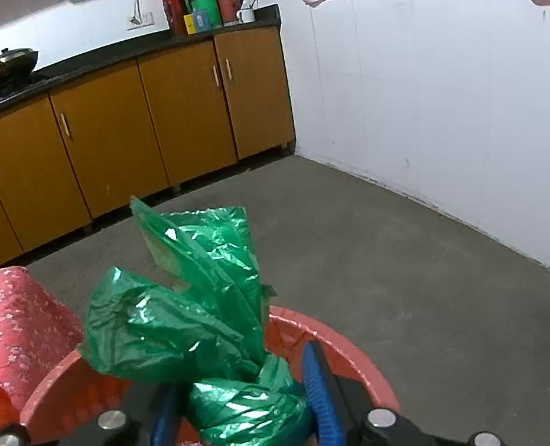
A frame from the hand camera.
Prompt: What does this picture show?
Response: A gripper holds a tied green plastic bag over a red tub in a room with brown cabinets and a grey floor.

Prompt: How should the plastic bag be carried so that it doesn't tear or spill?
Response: Grip it firmly just around the gathered neck and move it slowly, keeping it upright.

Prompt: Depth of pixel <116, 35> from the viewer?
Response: ~1.75 meters

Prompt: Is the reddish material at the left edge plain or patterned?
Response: Patterned

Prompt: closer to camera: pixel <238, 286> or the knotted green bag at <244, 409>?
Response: the knotted green bag at <244, 409>

